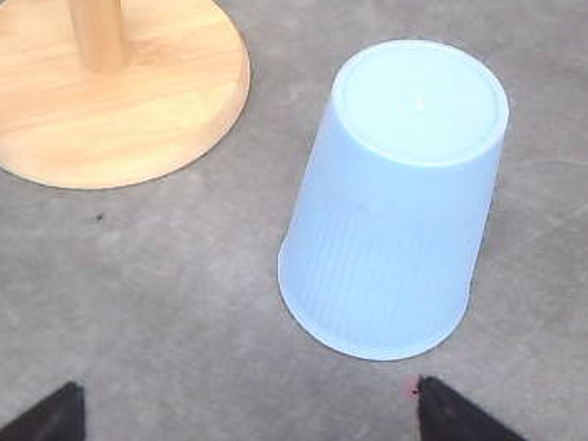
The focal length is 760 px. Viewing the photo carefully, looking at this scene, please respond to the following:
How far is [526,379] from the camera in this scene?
1.024 feet

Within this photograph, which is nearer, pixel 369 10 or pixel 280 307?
pixel 280 307

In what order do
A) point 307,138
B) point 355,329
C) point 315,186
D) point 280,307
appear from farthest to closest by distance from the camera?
point 307,138 > point 280,307 > point 355,329 > point 315,186

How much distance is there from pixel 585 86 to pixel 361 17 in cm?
12.6

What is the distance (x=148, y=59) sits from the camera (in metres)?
0.386

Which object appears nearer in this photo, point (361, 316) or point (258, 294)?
point (361, 316)

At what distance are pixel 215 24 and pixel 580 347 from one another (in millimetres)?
241

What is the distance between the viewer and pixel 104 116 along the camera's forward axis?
1.184 feet

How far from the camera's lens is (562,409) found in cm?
30.6

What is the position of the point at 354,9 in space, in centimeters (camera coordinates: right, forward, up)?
(3.4, 43.9, 12.1)

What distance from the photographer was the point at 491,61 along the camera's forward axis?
419mm

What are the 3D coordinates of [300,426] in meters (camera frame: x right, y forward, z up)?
(0.003, 0.294, -0.080)

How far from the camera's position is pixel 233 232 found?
0.344 meters

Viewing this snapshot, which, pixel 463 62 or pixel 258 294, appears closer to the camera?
pixel 463 62

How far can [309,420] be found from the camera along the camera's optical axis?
29.6 centimetres

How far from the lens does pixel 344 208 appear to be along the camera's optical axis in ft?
0.858

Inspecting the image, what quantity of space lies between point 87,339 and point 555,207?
8.72 inches

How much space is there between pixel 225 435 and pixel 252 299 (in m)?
0.060

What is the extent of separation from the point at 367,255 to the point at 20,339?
148 millimetres

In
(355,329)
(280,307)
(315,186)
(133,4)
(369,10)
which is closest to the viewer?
(315,186)

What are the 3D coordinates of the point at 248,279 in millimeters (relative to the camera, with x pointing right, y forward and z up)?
(-20, 331, -26)

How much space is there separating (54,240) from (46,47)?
0.111 metres

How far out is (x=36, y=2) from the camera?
40.5 centimetres
